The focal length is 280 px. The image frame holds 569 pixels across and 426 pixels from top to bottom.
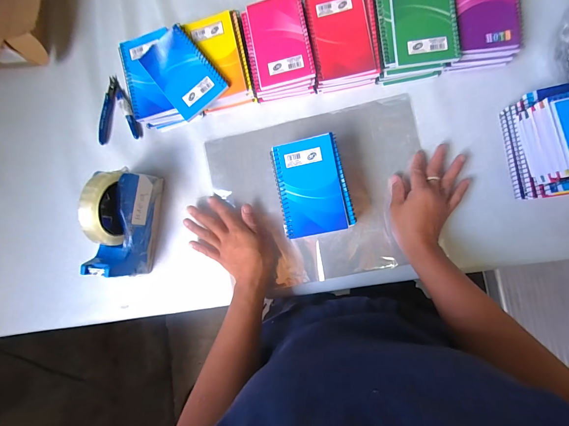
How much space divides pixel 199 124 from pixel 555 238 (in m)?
0.561

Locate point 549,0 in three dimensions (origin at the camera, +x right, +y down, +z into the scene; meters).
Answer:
(0.383, -0.308, 0.411)

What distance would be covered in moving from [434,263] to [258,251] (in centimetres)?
22.8

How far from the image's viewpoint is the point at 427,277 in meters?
0.351

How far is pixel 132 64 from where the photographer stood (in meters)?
0.445

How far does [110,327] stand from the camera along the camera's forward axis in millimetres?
1048

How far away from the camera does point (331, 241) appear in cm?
43.3

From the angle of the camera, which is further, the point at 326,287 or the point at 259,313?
the point at 326,287

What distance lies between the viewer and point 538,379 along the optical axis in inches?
9.82

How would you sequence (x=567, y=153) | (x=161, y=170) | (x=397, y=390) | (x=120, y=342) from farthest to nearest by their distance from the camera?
(x=120, y=342), (x=161, y=170), (x=567, y=153), (x=397, y=390)

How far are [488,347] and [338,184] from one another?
0.784 ft

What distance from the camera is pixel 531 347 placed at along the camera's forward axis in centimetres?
27.7

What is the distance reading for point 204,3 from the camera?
48.5 centimetres

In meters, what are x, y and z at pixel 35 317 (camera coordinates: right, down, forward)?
(-0.442, 0.185, 0.504)

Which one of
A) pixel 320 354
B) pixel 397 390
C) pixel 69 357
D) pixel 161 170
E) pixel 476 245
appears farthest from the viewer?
pixel 69 357

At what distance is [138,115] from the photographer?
0.439 meters

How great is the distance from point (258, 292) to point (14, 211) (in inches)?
18.66

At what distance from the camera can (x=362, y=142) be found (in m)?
0.439

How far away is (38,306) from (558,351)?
1208mm

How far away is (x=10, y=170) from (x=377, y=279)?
2.163 feet

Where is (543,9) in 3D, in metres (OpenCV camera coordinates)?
(0.376, -0.296, 0.411)

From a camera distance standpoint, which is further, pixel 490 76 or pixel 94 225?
pixel 490 76

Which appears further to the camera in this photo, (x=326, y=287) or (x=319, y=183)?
(x=326, y=287)
